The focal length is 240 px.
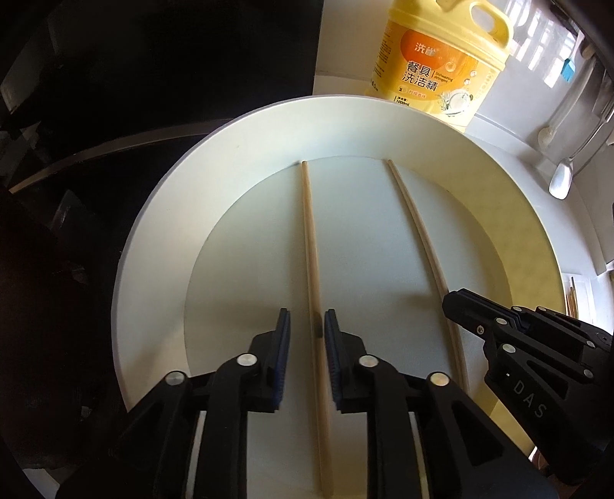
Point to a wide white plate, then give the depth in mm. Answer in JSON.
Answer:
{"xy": [161, 231], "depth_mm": 104}

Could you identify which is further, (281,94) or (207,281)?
(281,94)

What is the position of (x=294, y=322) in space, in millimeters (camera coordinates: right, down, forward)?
(-7, 38, 133)

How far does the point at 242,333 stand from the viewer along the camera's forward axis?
12.8 cm

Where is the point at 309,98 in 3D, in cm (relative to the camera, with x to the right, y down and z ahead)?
(0.1, -10.6, 13.3)

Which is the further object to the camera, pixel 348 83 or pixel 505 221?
pixel 348 83

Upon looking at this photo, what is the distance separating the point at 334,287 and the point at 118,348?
122 millimetres

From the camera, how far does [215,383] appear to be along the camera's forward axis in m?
0.064

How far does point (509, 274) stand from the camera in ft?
0.515

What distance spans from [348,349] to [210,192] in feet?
0.388

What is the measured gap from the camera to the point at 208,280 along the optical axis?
0.138 meters

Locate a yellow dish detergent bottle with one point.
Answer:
(442, 57)

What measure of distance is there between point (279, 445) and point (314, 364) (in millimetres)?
55

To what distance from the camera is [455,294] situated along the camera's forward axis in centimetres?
12.4

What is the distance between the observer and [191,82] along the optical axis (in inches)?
6.67

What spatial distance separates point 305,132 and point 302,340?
0.141 m

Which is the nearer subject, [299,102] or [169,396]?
[169,396]

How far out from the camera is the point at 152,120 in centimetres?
20.1

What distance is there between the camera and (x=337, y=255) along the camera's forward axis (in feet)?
0.496
